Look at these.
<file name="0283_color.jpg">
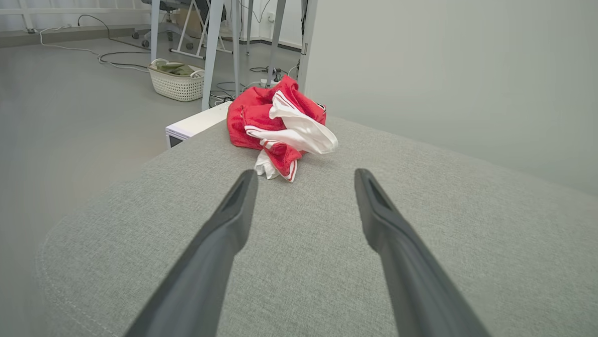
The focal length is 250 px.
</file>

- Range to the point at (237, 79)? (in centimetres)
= 141.1
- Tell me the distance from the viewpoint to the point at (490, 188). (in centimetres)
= 36.7
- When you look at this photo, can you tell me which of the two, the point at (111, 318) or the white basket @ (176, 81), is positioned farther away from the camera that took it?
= white basket @ (176, 81)
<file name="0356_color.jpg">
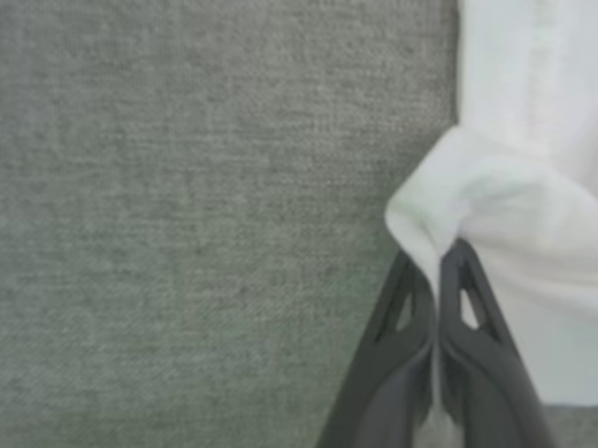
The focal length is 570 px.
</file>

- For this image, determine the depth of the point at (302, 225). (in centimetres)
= 10.4
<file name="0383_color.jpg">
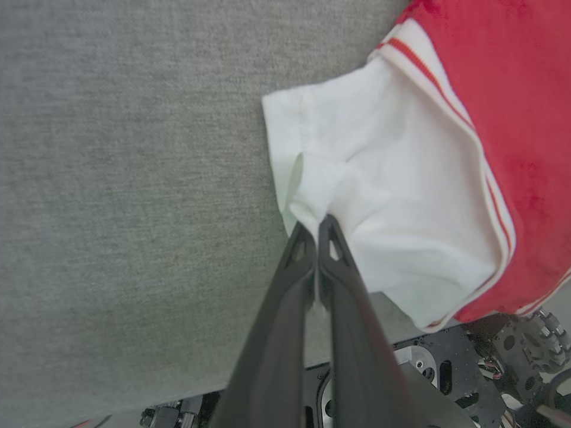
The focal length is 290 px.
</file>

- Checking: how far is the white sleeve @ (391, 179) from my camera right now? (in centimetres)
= 11.3
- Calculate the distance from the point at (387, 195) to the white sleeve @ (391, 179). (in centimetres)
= 0.7
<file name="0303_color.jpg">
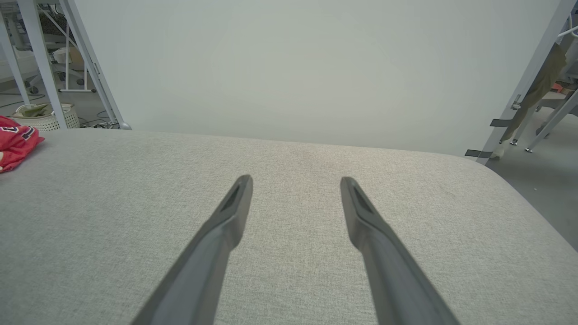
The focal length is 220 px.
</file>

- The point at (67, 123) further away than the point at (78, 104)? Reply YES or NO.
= NO.
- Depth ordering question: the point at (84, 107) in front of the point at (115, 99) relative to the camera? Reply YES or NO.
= NO.
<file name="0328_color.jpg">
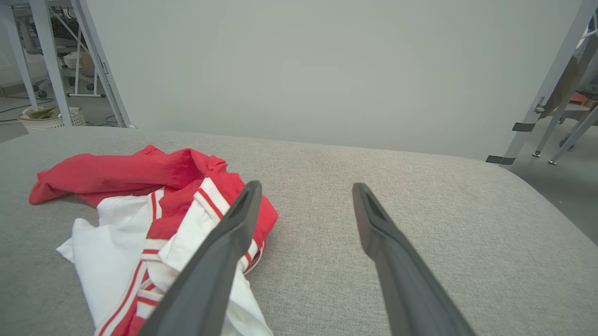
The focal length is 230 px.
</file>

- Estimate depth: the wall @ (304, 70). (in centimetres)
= 57.6
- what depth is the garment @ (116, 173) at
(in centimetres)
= 24.8
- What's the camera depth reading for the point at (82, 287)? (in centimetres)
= 19.3
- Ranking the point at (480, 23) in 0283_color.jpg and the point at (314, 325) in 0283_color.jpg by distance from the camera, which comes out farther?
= point at (480, 23) in 0283_color.jpg
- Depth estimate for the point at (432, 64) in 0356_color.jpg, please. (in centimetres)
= 9.7
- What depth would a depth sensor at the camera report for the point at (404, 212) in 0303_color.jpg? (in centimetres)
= 29.6
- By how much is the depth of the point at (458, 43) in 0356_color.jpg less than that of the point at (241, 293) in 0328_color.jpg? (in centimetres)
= 4.9
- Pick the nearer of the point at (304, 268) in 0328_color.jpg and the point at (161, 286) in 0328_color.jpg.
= point at (161, 286) in 0328_color.jpg
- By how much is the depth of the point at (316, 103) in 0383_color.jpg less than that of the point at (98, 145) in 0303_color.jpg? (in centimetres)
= 33.2
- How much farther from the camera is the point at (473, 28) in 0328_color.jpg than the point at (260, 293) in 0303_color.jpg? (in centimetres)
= 24.3
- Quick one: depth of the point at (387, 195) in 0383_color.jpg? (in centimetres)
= 11.2
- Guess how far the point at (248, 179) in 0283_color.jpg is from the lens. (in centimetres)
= 9.5
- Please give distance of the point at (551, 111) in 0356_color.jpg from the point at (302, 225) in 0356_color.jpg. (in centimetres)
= 5.0
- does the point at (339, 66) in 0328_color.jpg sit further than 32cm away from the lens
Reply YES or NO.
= YES.
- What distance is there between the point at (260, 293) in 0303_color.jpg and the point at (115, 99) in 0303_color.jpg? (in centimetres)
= 87.4
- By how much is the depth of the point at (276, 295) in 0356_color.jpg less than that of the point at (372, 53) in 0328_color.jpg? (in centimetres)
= 41.3
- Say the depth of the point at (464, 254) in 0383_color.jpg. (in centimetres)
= 11.4
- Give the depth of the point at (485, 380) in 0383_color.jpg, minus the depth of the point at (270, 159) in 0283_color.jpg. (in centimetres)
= 12.3
